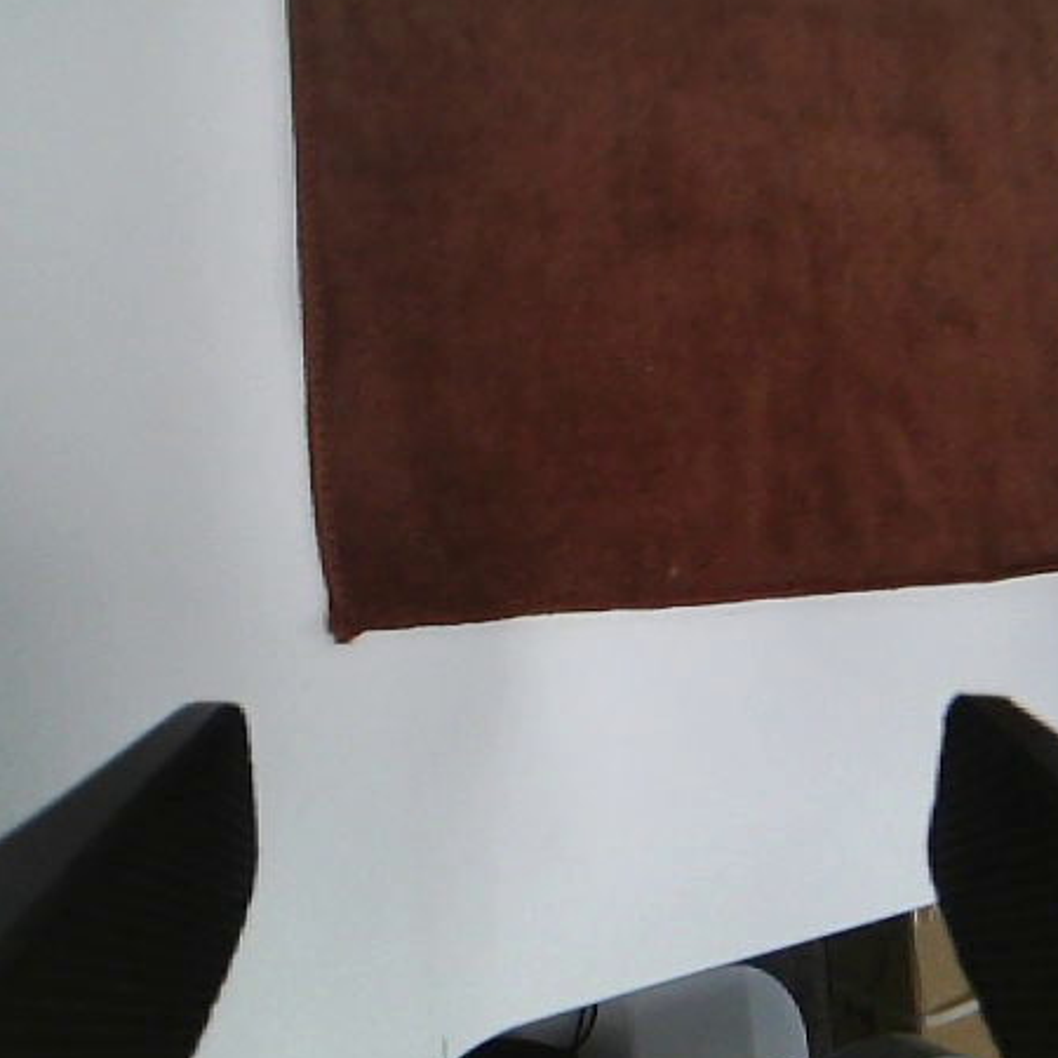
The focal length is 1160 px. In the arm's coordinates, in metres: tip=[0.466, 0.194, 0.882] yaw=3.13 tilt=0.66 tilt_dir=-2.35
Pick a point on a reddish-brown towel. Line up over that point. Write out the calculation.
Reddish-brown towel: at (730, 280)
Where the gripper would land: (244, 670)
Gap right in the image ≈ 0.135 m
Gap up in the image ≈ 0.109 m
Image right, in the arm's axes = (cos(yaw), sin(yaw)) = (cos(3.13), sin(3.13)) = (-1.000, 0.012)
Image up, in the arm's axes = (-sin(yaw), cos(yaw)) = (-0.012, -1.000)
Move = gap right * image right + gap up * image up = 0.135 * (-1.000, 0.012) + 0.109 * (-0.012, -1.000) = (-0.136, -0.107) m
Target = tip + move = (0.466, 0.194) + (-0.136, -0.107) = (0.330, 0.087) m
Distance to move = sqrt((-0.136)^2 + (-0.107)^2) = 0.173 m
Already lined up (within 0.02 m)? 0.173 >= 0.02, so no
